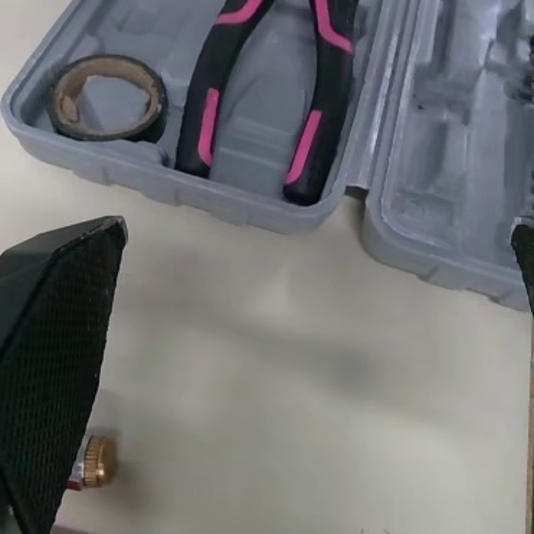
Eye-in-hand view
<question>I'd like to know the width of the dark tape roll.</question>
<answer>Roughly 42 millimetres.</answer>
<question>I'd like the distance from the camera to the dark tape roll.</question>
<answer>Roughly 215 millimetres.</answer>
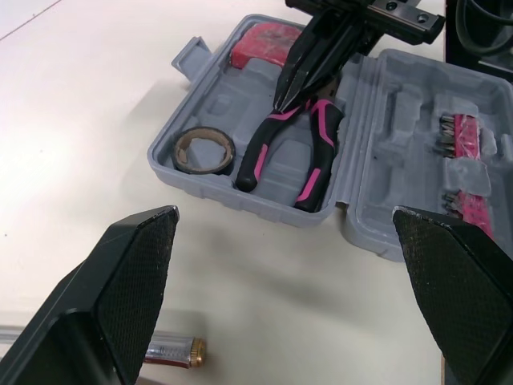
<question>I'd like the distance from the camera to the grey plastic tool case.</question>
<answer>Roughly 250 millimetres.</answer>
